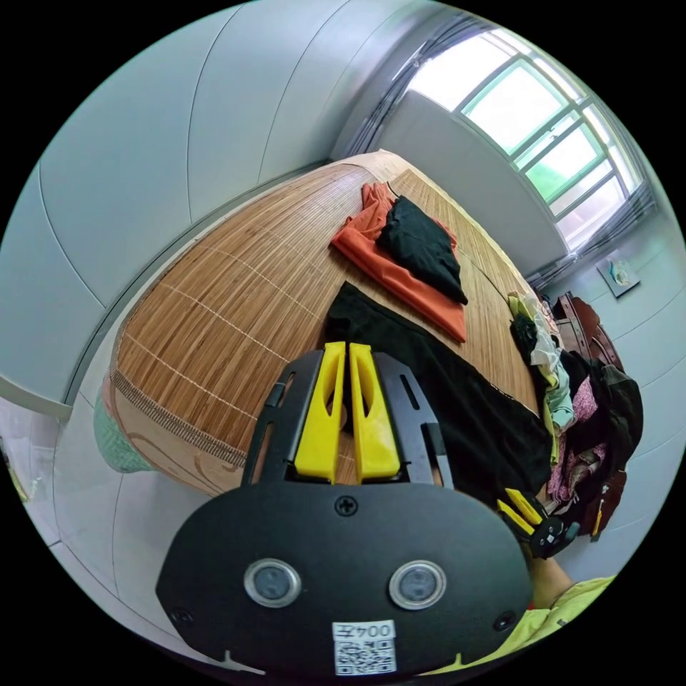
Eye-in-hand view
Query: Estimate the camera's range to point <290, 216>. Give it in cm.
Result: 27.1 cm.
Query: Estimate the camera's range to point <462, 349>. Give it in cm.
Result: 38.6 cm.
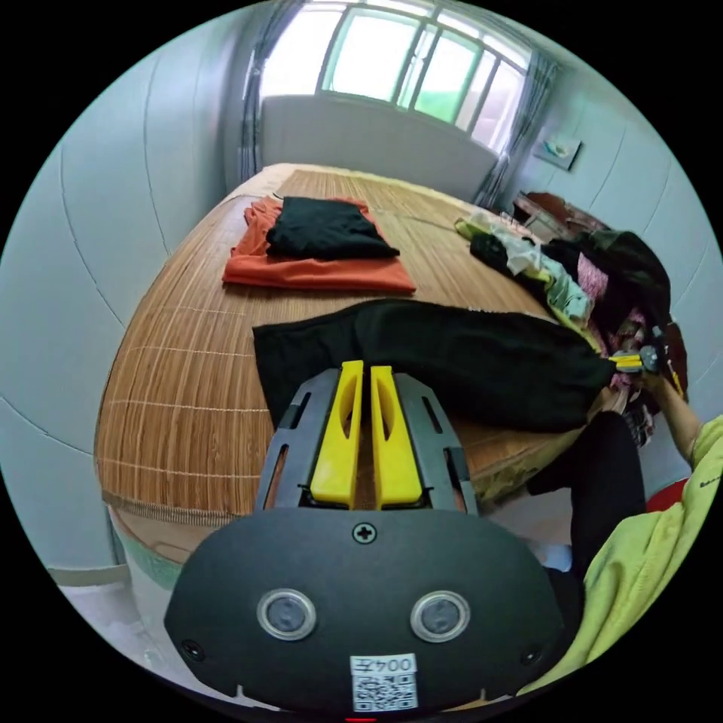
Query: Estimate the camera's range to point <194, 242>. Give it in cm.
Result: 30.2 cm.
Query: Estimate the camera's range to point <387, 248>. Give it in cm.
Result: 39.3 cm.
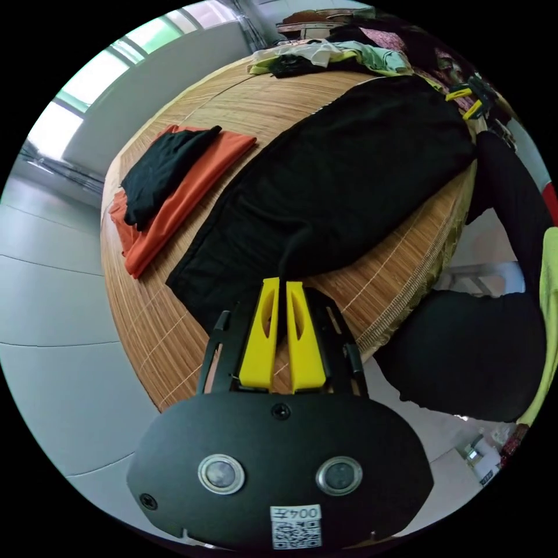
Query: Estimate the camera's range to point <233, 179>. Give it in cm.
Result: 20.7 cm.
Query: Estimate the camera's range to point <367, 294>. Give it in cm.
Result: 15.7 cm.
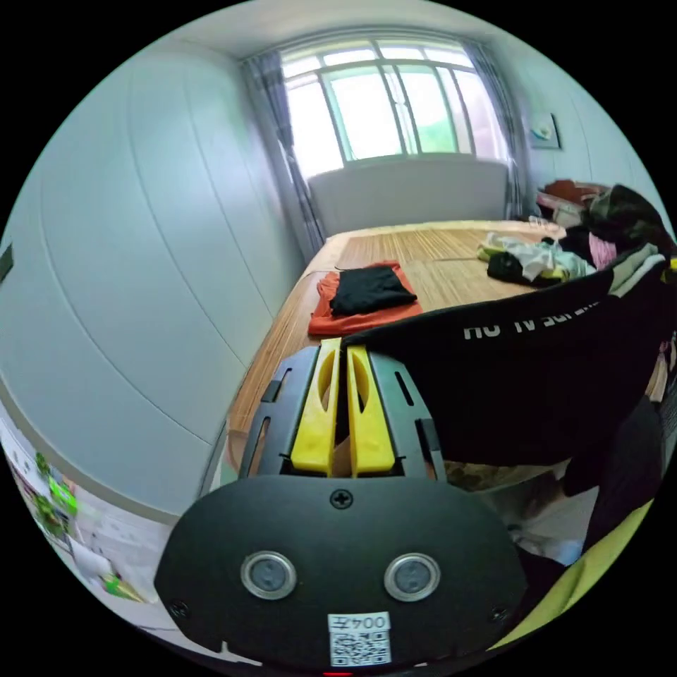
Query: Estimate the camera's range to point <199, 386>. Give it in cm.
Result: 93.9 cm.
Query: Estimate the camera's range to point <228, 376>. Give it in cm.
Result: 117.6 cm.
